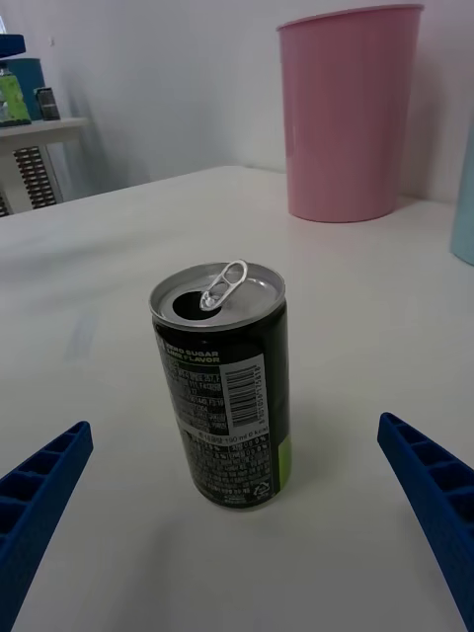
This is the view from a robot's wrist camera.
camera-to-pink bin at (348, 111) distance (centimeters) = 43.6
range to the small aluminum can at (225, 385) (centimeters) = 13.8
camera-nearest of the spot at pixel (65, 120) and the spot at pixel (410, 355) = spot at pixel (410, 355)
